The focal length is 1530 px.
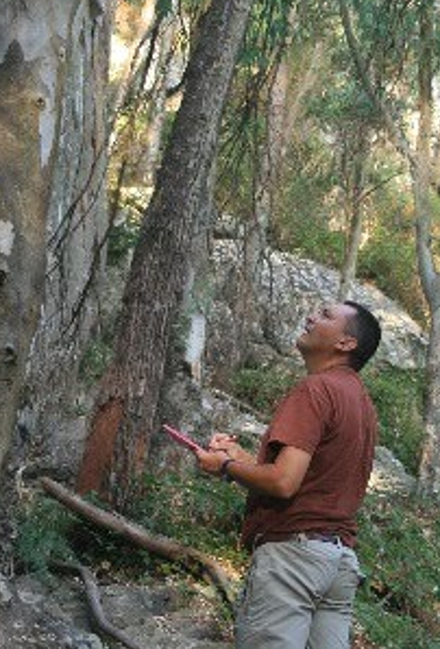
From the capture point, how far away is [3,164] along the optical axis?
5.93m

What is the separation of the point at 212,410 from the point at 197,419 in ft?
19.8

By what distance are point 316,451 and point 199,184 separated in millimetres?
4619

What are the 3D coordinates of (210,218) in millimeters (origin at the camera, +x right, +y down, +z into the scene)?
(-80, -862, 12493)

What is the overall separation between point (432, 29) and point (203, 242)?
7.79 meters

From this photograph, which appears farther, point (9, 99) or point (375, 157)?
point (375, 157)

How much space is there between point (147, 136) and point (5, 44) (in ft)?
51.5

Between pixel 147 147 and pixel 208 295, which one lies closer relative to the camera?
pixel 208 295

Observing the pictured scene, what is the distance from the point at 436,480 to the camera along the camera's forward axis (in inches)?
736

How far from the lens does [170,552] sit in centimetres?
975

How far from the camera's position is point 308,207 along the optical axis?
27.2 metres

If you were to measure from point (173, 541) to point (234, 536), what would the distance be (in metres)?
0.74

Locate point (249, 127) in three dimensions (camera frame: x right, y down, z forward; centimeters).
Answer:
(26, -173, 1345)

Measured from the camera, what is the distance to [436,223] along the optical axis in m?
30.9

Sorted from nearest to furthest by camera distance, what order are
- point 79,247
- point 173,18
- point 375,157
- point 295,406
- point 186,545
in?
point 295,406
point 186,545
point 173,18
point 79,247
point 375,157

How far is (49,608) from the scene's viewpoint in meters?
5.73

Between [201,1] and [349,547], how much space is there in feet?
23.6

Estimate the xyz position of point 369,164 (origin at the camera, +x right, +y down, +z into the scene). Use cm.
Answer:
(247, -265, 2536)

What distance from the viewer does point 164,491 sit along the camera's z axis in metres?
10.4

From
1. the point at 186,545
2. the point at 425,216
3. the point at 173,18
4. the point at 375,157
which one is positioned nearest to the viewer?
the point at 186,545

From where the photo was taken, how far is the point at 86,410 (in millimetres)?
13780

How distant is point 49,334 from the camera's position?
40.9ft

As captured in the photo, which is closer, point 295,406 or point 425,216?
point 295,406
